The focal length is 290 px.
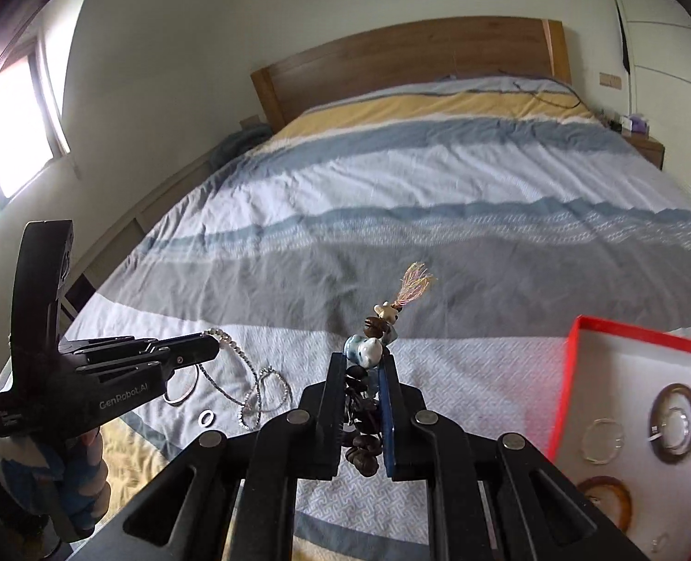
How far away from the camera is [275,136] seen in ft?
4.228

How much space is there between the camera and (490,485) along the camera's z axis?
0.055 metres

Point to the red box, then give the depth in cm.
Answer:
[569, 390], 13.9 cm

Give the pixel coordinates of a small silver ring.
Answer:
[206, 419]

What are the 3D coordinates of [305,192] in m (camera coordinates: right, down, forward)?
(-0.095, -0.204, 0.637)

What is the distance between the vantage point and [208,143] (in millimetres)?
1682

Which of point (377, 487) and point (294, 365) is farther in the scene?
point (294, 365)

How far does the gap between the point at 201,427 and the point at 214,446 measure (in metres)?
0.253

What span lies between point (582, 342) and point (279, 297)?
0.348m

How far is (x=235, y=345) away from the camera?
317 millimetres

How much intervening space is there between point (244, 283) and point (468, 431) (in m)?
0.368

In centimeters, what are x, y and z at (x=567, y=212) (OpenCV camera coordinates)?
(32.5, -10.4, 31.8)

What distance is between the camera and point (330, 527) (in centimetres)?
15.6

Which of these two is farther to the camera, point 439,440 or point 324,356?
point 324,356

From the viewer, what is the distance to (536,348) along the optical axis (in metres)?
0.205

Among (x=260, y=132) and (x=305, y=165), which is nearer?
(x=305, y=165)

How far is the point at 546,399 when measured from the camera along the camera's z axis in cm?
17.1

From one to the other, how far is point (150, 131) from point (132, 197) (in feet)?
1.416

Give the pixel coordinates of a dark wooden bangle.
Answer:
[675, 423]

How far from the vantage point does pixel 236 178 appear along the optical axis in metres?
1.059

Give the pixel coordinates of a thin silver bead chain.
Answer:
(244, 372)
